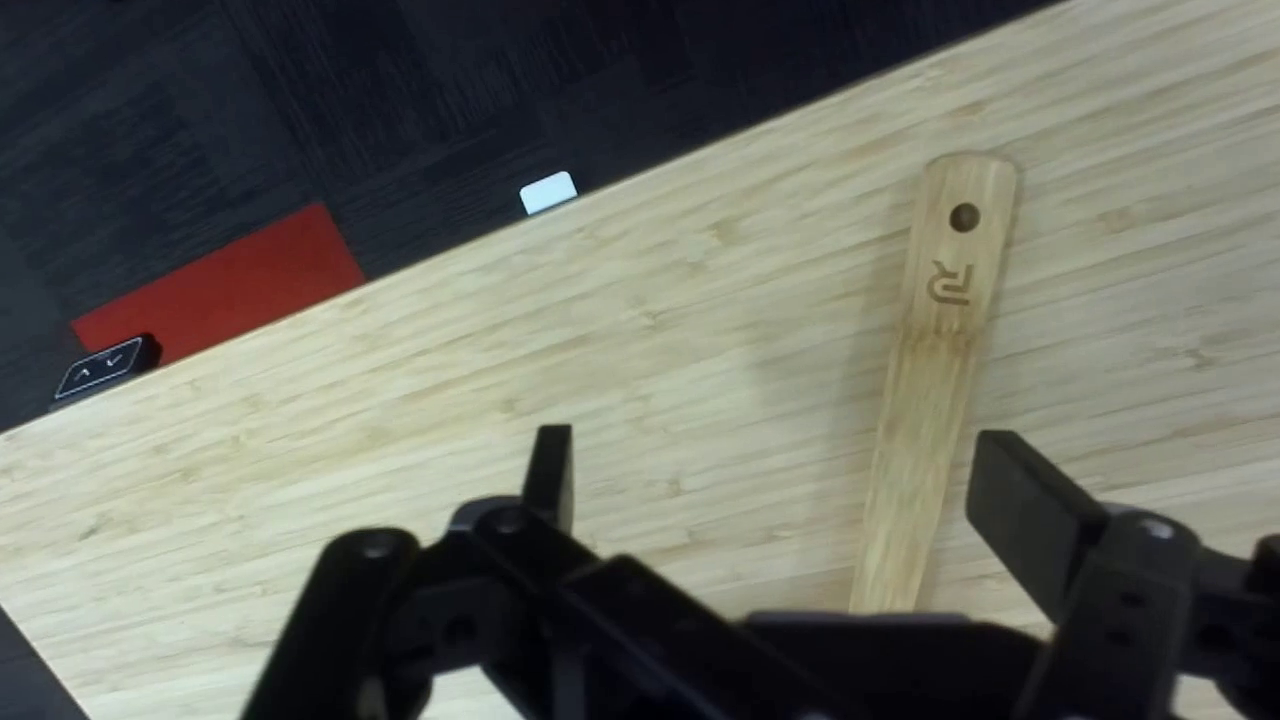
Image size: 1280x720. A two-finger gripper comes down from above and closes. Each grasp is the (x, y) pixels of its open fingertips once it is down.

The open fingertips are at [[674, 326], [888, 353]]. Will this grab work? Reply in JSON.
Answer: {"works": false, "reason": "finger_hits_object"}

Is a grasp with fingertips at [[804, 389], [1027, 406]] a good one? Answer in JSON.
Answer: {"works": true}

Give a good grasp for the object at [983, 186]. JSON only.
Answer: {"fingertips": [[843, 375], [989, 396]]}

